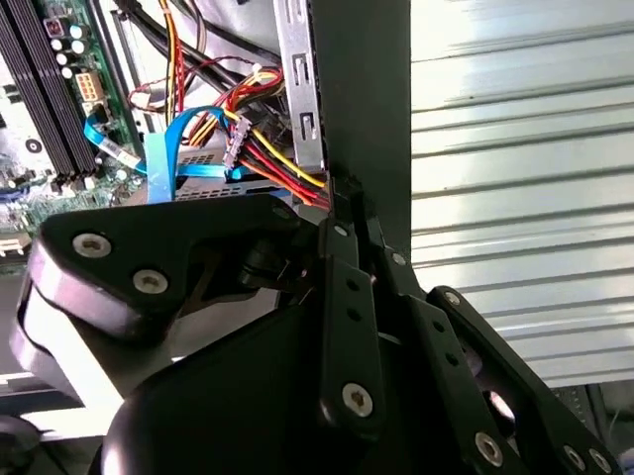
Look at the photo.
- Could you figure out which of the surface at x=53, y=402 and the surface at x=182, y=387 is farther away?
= surface at x=53, y=402
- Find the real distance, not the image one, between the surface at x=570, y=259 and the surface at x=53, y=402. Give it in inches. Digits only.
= 18
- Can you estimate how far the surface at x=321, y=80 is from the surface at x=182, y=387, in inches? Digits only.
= 5
